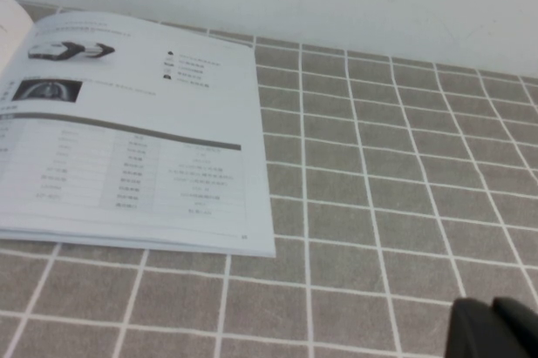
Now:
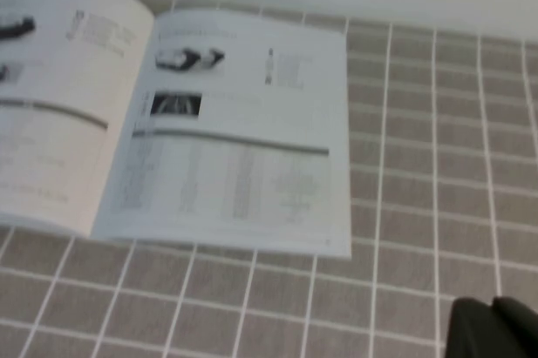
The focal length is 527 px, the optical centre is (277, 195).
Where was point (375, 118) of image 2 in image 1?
[291, 120]
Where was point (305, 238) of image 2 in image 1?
[215, 234]
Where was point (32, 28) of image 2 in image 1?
out of view
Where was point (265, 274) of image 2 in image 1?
[159, 278]
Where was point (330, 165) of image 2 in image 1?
[244, 159]
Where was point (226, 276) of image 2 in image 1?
[101, 281]
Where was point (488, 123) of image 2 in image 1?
[412, 128]
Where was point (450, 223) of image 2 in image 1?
[389, 218]
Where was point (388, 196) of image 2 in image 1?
[314, 192]
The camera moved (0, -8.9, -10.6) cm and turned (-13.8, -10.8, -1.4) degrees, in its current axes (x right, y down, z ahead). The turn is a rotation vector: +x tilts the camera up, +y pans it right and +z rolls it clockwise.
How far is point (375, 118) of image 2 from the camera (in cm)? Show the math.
Match in image 1: (291, 120)
Lens distortion: small
Without the rotation = (291, 120) rotated by (13.8, 10.8, 1.4) degrees = (401, -19)
Disparity in y = -19 - 118 = -137 px
Pixels from centre = -19 - 195 = -214 px
Depth = (focal length * move down - pixels from centre * move ahead) / disparity = (527 * (-8.9) - (-214) * (-10.6)) / (-137) = (-4690.3 - 2268.4) / (-137) = -6958.7 / (-137) = 50.8 cm
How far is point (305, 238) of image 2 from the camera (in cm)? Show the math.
Match in image 1: (215, 234)
Lens distortion: small
Without the rotation = (215, 234) rotated by (13.8, 10.8, 1.4) degrees = (316, 106)
Disparity in y = 106 - 238 = -132 px
Pixels from centre = 106 - 195 = -89 px
Depth = (focal length * move down - pixels from centre * move ahead) / disparity = (527 * (-8.9) - (-89) * (-10.6)) / (-132) = (-4690.3 - 943.4) / (-132) = -5633.7 / (-132) = 42.7 cm
